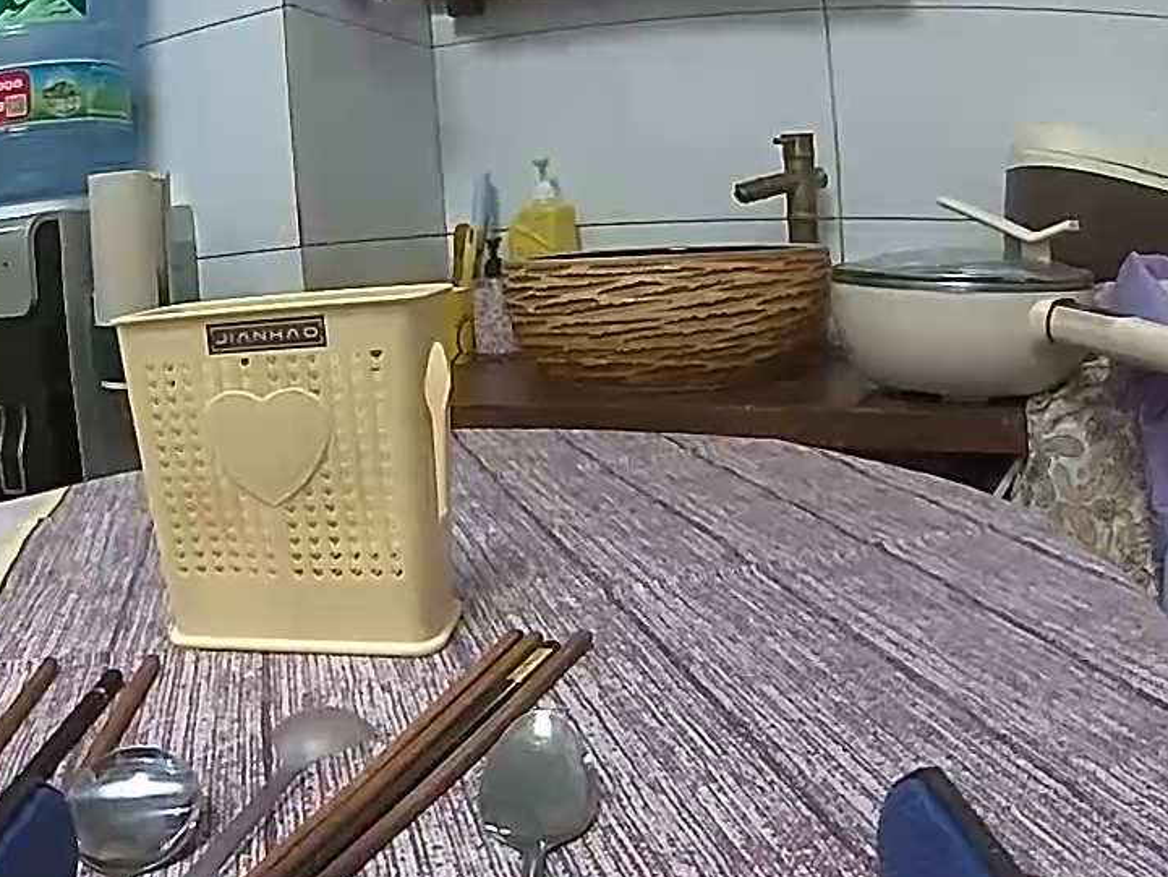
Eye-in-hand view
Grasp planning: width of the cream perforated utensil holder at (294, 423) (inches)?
Approx. 5.3 in
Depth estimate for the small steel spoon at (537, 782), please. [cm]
Approx. 29.6 cm
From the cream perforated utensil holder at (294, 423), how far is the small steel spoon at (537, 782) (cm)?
Approx. 18.6 cm
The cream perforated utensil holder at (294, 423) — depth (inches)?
Approx. 16.0 in
